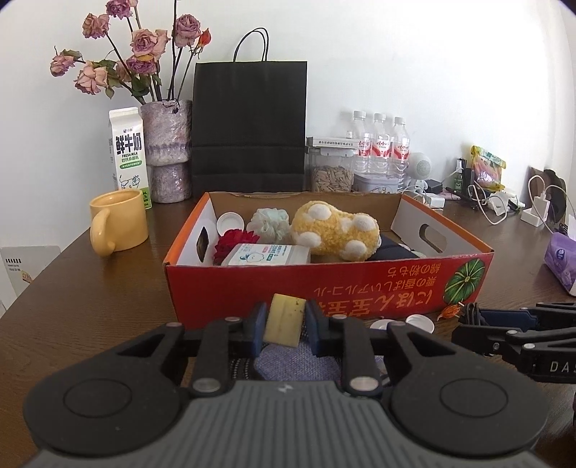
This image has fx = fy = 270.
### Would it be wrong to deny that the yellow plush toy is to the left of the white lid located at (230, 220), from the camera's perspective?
No

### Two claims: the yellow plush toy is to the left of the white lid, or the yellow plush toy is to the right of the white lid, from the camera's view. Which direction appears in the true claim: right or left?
Right

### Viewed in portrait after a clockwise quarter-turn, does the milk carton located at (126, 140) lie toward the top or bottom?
Top

